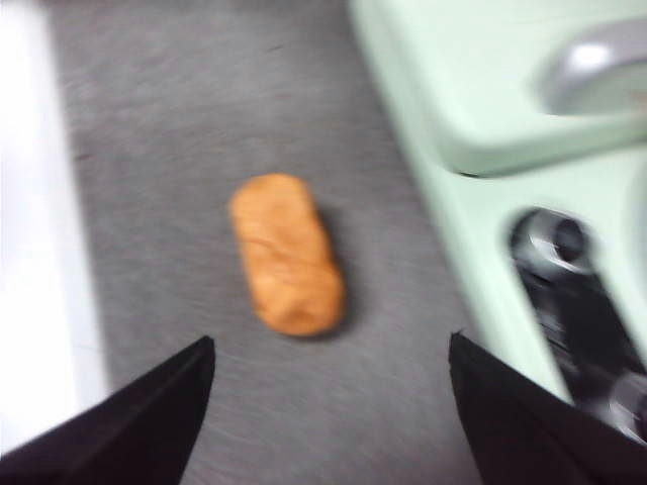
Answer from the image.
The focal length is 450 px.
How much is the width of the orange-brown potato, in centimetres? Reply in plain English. Around 4.9 centimeters, I'd say.
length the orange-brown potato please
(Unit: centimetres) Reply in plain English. Around 9.5 centimeters long.
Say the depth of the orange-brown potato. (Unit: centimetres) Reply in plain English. The orange-brown potato sits about 24.5 centimeters away.
